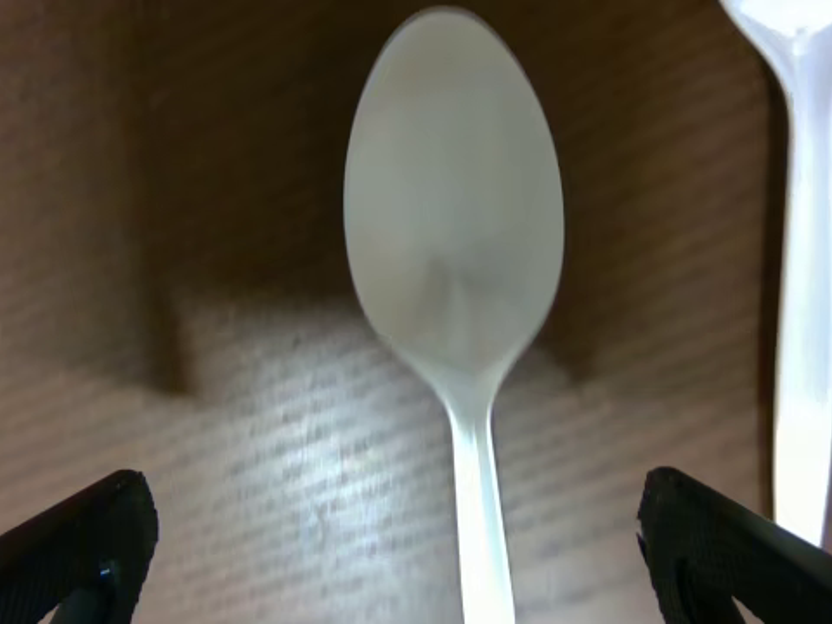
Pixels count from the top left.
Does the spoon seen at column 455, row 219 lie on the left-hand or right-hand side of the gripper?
Right
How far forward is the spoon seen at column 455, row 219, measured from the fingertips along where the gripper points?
Around 3.1 centimetres
